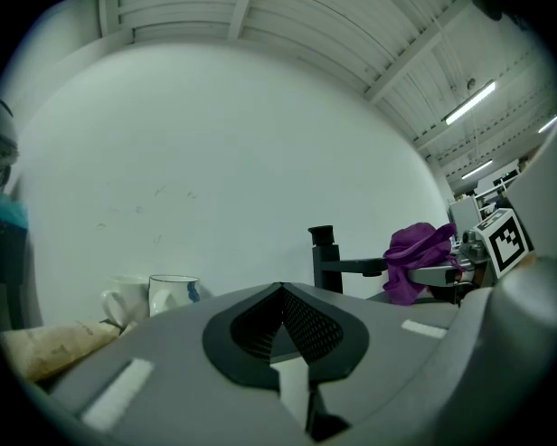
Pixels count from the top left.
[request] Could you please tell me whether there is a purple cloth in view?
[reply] Yes, there is.
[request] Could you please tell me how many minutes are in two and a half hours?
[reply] 150 minutes
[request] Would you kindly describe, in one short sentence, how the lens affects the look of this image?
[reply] The wide-angle lens bends straight lines and leaves the corners of the image dark.
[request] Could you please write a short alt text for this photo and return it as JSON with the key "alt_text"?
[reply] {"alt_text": "Wide-angle view past dark gripper fingers over a grey surface, with two mugs on the left, a purple cloth on the right and a white wall behind."}
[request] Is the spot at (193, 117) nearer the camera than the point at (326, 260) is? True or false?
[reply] false
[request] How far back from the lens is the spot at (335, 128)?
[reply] about 54.2 cm
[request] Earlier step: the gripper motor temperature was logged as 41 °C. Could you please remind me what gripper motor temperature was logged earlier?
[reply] The gripper motor temperature was logged as 41 °C.
